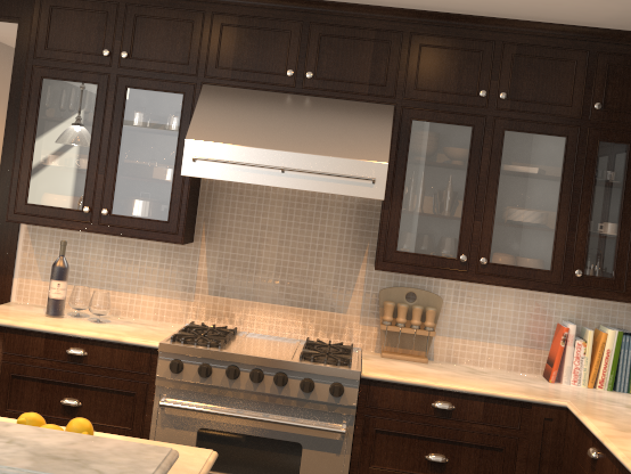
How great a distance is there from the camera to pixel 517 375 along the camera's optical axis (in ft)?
16.4

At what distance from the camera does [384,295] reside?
5.07 meters

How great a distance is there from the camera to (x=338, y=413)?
14.9 ft

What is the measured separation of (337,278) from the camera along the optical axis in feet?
16.9

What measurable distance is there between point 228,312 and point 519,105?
178cm

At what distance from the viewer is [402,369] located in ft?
15.5

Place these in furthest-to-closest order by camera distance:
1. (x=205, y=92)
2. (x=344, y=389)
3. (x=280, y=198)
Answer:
(x=280, y=198) → (x=205, y=92) → (x=344, y=389)

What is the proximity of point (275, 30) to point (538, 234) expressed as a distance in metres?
1.58

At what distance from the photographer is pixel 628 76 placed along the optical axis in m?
4.75

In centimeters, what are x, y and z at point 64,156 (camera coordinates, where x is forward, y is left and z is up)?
(489, 124, 40)

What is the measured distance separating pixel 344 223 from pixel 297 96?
725 mm

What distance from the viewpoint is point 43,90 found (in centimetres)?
489

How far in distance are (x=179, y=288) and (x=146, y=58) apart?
1.19 meters

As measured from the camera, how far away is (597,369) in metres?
4.91

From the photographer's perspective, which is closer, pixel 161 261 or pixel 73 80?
pixel 73 80

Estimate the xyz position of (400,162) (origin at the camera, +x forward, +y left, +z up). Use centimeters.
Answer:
(481, -40, 36)

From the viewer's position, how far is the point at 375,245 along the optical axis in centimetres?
513

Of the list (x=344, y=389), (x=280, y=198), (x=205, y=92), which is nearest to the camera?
(x=344, y=389)

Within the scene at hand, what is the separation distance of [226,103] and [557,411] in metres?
2.04

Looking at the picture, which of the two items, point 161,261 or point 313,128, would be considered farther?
point 161,261

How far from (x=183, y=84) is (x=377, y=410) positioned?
5.86 feet

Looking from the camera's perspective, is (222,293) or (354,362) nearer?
(354,362)

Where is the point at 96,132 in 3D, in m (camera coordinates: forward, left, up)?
(4.88, 1.08, 0.51)
